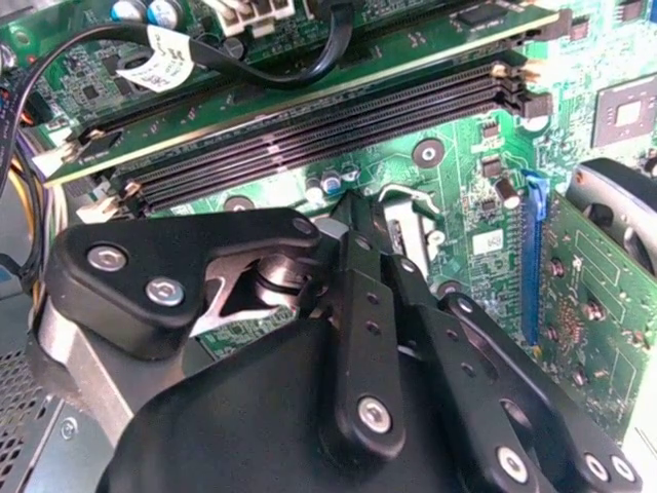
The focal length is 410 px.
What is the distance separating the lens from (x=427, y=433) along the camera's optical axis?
74 millimetres

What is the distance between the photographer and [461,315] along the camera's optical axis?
0.113 meters

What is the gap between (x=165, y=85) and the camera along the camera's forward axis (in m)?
0.107

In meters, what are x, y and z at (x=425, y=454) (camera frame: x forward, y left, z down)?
(0.070, -0.017, 0.037)

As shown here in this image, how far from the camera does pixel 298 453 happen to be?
6.3cm

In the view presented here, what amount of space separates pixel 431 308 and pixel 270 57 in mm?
91

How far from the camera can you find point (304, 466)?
61mm

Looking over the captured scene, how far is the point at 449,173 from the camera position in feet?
0.521

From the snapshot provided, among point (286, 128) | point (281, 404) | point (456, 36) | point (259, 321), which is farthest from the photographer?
point (259, 321)

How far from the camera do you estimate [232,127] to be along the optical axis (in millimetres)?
135

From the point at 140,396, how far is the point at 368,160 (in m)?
0.113

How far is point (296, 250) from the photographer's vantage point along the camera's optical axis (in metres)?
0.110

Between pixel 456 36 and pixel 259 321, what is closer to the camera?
pixel 456 36

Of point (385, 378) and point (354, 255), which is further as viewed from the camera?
point (354, 255)

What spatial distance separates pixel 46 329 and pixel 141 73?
0.229 feet

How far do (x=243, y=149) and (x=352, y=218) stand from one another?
4.4cm

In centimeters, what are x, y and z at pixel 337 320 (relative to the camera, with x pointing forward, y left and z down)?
(8.8, -0.2, 1.7)

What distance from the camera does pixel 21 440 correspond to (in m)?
0.123

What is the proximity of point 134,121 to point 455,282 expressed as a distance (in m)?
0.152

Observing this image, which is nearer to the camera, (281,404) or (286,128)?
(281,404)

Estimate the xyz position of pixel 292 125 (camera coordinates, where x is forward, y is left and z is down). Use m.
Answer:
(0.137, 0.012, -0.040)

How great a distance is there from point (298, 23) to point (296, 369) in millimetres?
101

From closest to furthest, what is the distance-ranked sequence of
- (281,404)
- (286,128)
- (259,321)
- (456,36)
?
(281,404) < (456,36) < (286,128) < (259,321)
